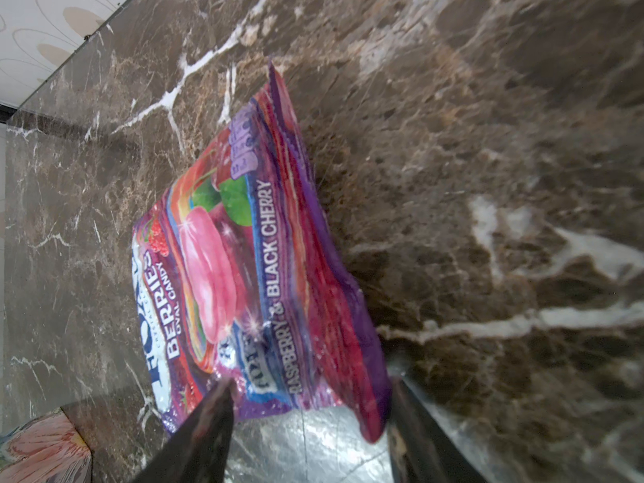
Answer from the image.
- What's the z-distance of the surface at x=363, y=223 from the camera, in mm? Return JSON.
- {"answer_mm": 115}
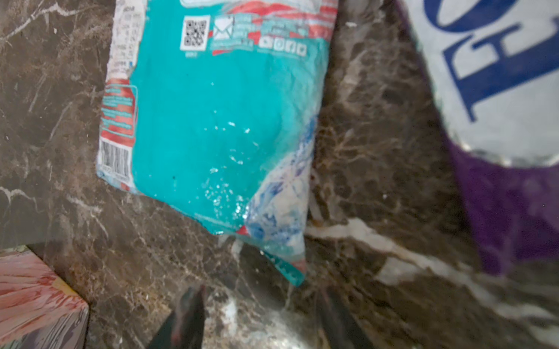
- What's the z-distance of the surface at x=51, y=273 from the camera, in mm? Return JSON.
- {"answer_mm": 183}
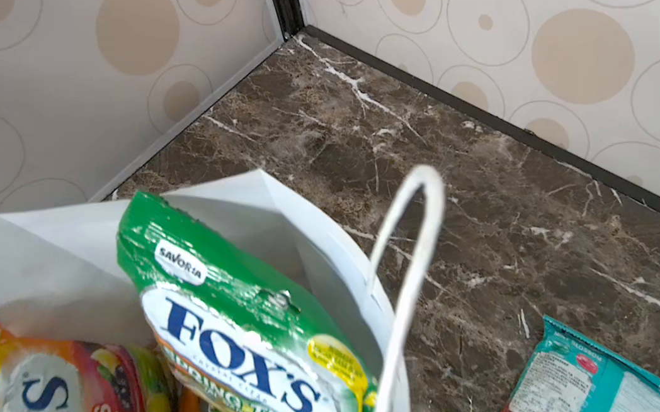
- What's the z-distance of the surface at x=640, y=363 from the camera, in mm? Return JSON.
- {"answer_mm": 356}
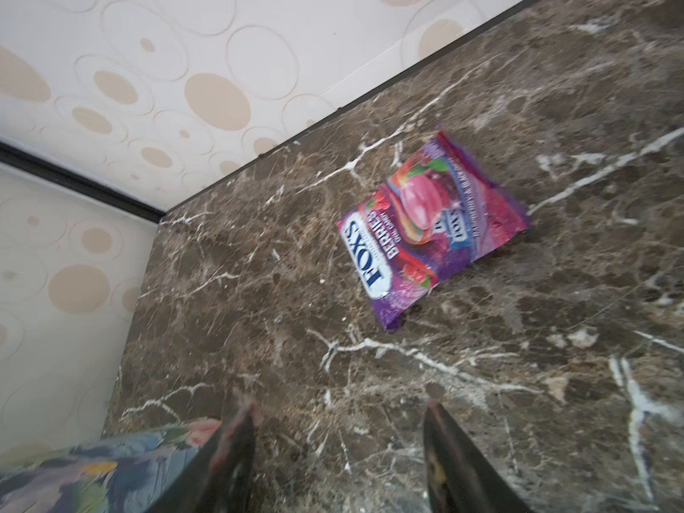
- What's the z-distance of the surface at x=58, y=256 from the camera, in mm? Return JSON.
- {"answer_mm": 620}
